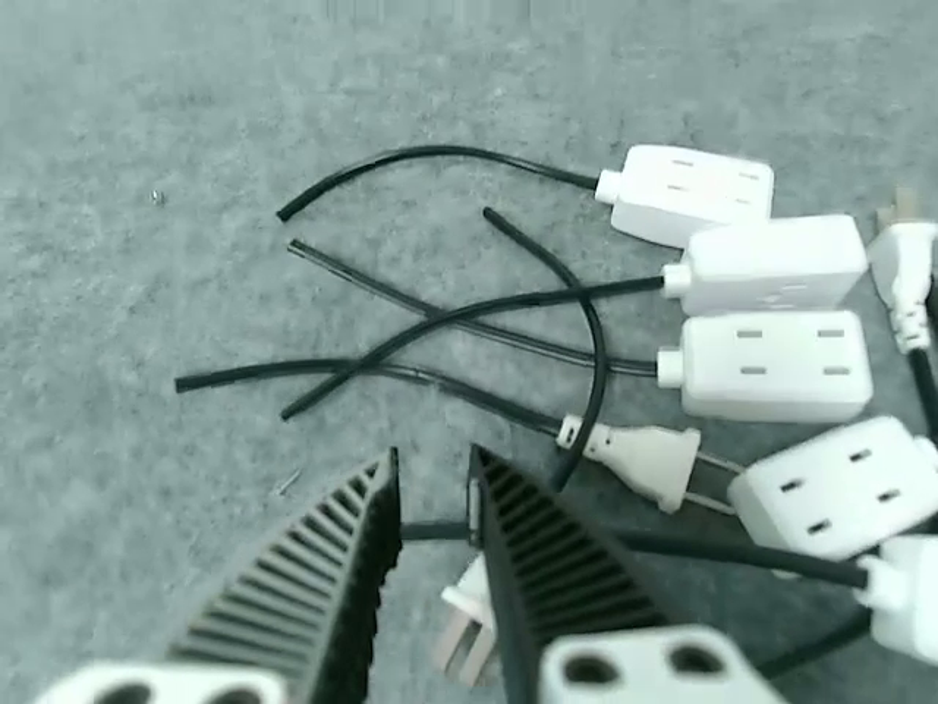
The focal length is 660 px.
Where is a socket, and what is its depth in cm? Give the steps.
Pixel: (770, 365)
Edges: (763, 311), (765, 421)
Apparent size = sqrt((765 - 763)**2 + (421 - 311)**2) = 110 px
Physical size ~ 2.9 cm
Depth = focal length * physical size / apparent size = 660 * 2.9 / 110 = 17.4 cm
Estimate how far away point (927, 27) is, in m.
0.226
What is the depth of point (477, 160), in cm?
21.4
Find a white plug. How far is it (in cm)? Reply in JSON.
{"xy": [472, 593], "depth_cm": 15.7}
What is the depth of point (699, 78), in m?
0.224
